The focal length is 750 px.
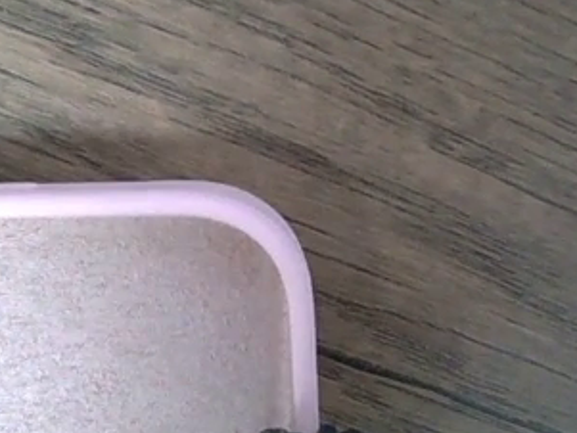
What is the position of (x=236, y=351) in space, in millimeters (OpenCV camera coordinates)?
(-7, 18, 99)

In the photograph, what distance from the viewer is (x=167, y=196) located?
0.096 metres

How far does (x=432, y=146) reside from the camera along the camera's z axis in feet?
0.318

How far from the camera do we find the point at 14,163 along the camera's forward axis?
0.096m

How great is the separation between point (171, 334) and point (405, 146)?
0.128ft

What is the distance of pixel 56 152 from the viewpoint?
96 millimetres

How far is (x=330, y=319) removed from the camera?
0.101 metres

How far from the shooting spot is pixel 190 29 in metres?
0.094

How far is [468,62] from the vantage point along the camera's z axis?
0.312 ft

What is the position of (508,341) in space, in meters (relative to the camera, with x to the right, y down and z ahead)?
(0.030, 0.017, 0.102)

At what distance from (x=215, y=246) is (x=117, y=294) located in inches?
0.55

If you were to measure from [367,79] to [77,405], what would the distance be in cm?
5.7

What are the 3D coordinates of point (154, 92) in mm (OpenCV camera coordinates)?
(-17, -16, 95)

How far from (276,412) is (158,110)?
4.3 centimetres

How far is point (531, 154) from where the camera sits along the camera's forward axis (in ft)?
0.319

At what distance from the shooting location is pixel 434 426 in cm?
10.4

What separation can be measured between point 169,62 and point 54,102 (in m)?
0.016
